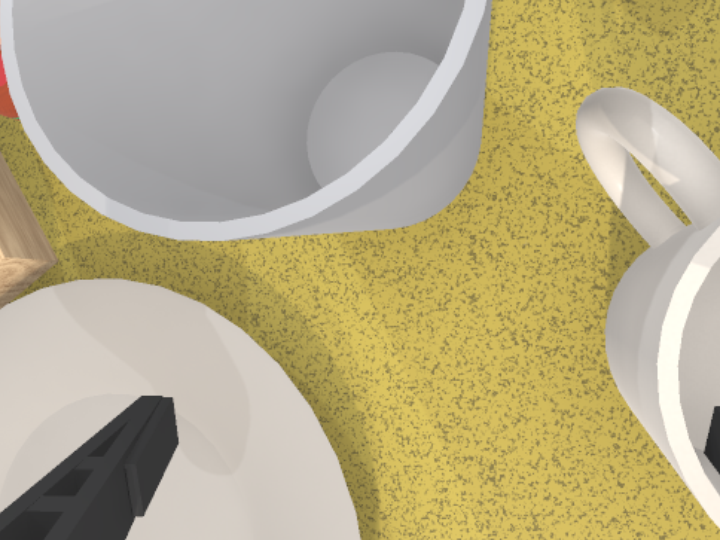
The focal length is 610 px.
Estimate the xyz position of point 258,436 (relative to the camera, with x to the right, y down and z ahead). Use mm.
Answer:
(-34, 55, 205)

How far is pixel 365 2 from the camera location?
17.5cm

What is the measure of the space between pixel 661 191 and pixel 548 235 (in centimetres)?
3.5

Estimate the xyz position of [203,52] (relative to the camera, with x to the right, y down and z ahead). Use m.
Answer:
(-0.041, -0.057, 0.157)

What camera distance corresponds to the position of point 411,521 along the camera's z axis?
0.200 meters

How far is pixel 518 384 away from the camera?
0.629 feet

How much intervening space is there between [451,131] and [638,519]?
0.449ft

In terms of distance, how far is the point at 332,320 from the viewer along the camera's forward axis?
210 mm

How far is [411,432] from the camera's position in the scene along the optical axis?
0.660 feet

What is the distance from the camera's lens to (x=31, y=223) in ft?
0.802

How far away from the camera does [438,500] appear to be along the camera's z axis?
0.649 feet

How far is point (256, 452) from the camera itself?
0.675ft
